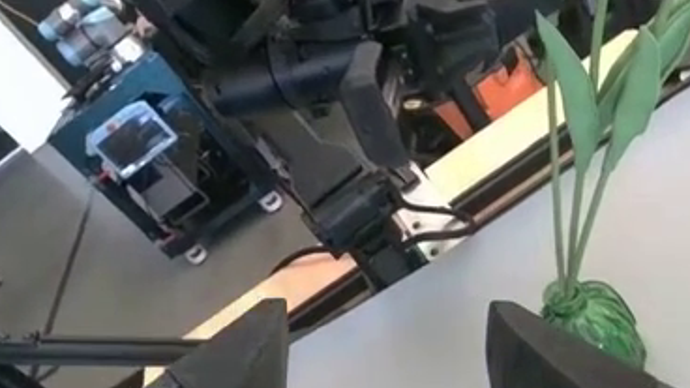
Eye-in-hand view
> tool tip to the long leaf at (570, 74), distance please
22.2 cm.
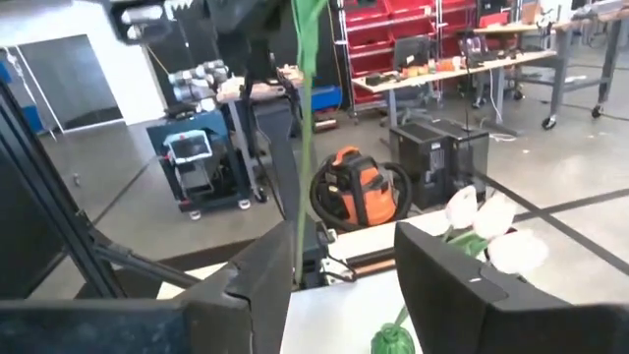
> tool tip to the flower at (518, 251), distance please
25.1 cm.
